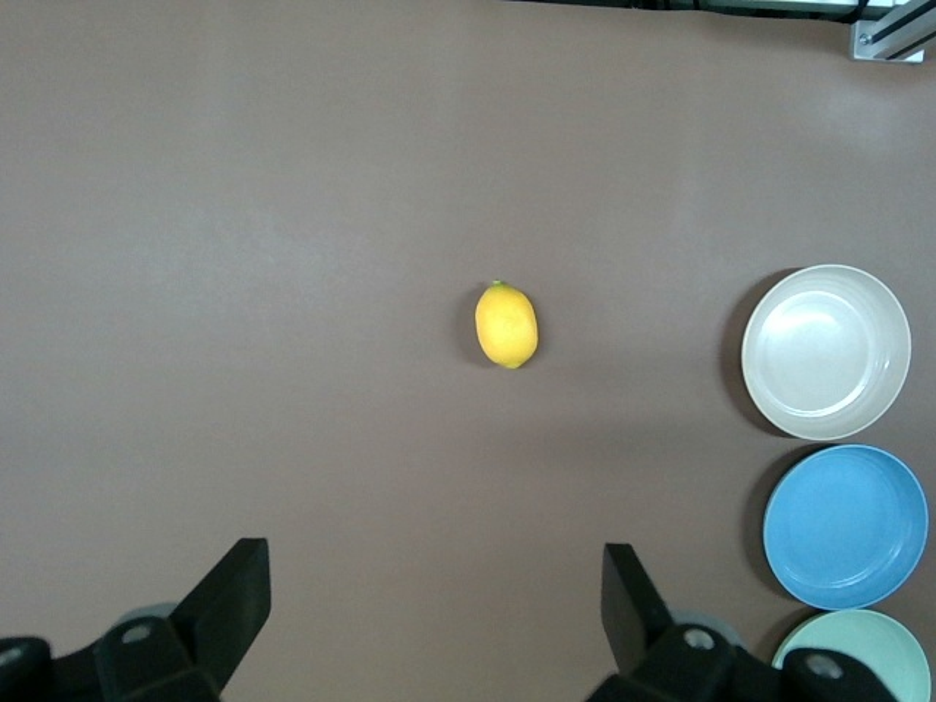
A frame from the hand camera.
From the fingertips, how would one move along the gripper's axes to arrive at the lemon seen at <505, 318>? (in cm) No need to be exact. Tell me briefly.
Shift 4cm right, 7cm up and 41cm forward.

